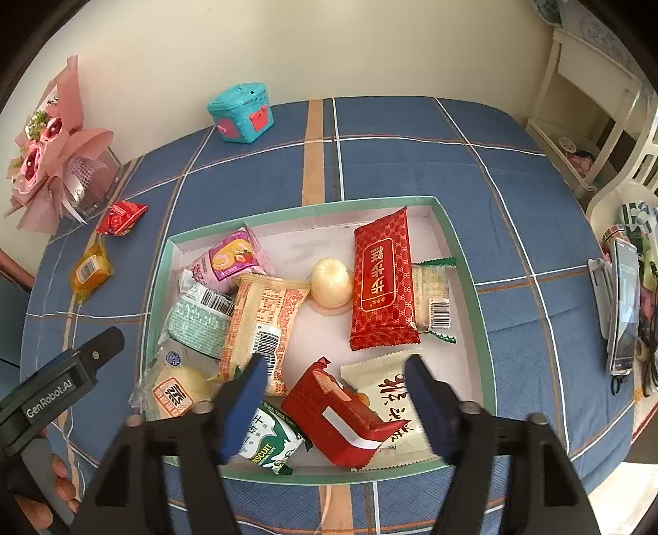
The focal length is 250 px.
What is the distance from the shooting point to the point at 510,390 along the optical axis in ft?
0.567

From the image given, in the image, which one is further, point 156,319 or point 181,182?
point 181,182

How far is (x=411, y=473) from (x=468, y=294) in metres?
0.148

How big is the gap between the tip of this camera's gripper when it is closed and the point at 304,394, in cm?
5.4

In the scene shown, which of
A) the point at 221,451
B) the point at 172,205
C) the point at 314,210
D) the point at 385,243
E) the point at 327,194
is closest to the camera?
the point at 221,451

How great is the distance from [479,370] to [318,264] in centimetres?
15.6

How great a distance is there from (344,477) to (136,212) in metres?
0.426

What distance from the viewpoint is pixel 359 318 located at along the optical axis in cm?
19.5

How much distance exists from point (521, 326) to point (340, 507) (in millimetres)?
230

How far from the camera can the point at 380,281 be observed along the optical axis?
0.631 ft

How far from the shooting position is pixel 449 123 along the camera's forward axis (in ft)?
1.055

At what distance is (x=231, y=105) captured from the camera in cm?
26.7

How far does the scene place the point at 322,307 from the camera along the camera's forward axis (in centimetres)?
21.6

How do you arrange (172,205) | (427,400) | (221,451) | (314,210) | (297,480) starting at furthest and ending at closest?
(172,205) > (314,210) > (297,480) > (427,400) > (221,451)

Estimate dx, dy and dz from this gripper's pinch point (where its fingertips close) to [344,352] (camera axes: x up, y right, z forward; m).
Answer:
(-0.014, 0.007, 0.073)

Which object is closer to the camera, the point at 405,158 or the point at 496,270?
the point at 496,270

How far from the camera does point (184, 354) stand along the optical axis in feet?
0.602

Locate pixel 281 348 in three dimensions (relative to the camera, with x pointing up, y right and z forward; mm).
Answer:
(-43, -39, 182)

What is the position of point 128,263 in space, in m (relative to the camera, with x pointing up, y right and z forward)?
(0.038, -0.290, 0.270)

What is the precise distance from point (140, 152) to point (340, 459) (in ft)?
2.206

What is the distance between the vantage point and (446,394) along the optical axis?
79 millimetres

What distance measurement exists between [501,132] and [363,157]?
11.41 inches

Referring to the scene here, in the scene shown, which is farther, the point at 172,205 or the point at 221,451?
the point at 172,205

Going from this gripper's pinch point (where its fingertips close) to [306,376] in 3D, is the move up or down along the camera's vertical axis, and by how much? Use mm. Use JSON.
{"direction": "down", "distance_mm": 23}

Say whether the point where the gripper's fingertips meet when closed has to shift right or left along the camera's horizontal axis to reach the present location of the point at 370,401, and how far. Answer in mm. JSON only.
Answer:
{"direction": "right", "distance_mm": 25}

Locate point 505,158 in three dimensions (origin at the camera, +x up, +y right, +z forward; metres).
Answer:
(0.202, 0.264, 0.283)

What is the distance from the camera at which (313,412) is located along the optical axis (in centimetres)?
15.6
